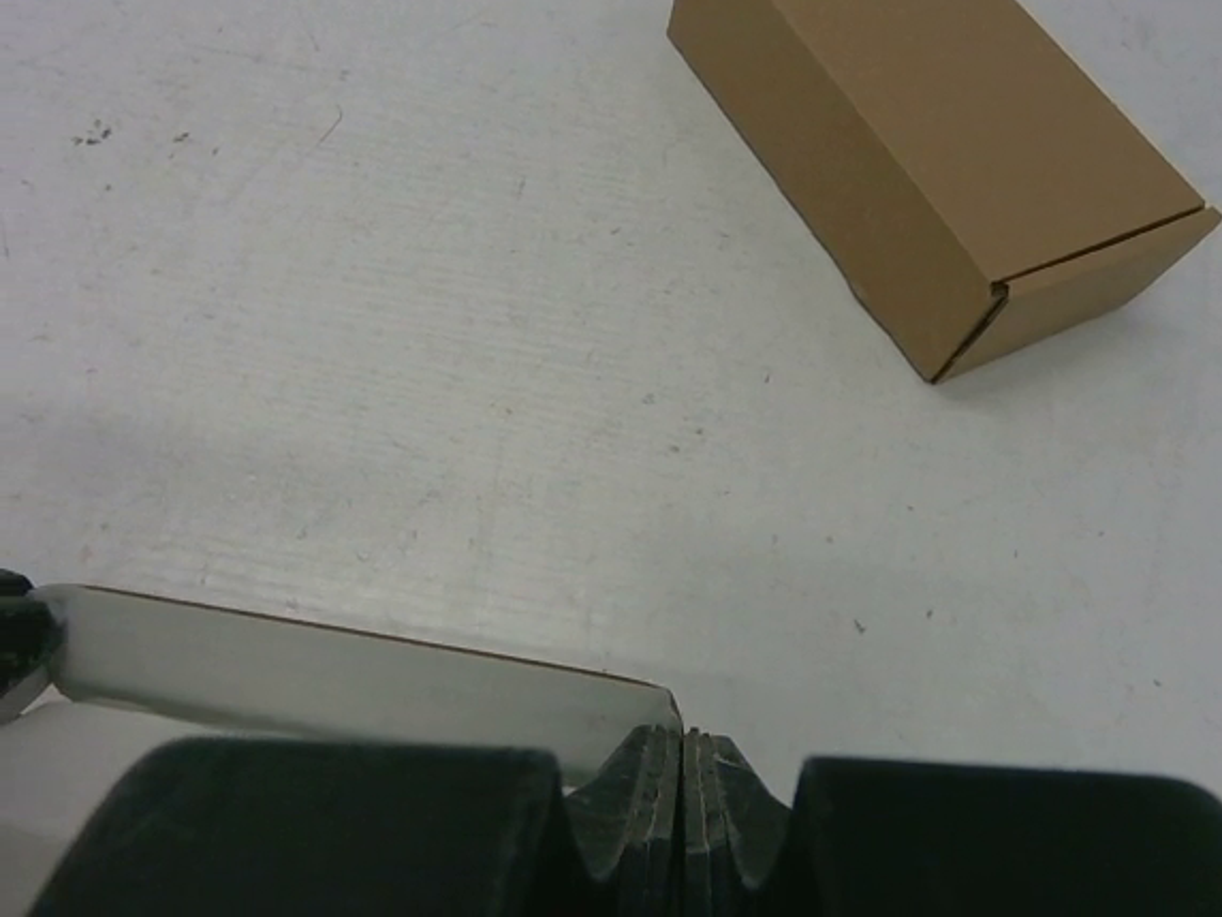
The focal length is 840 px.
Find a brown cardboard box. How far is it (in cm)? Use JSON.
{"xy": [979, 191], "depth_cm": 24.3}
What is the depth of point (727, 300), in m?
0.273
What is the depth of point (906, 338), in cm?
26.6
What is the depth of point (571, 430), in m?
0.241
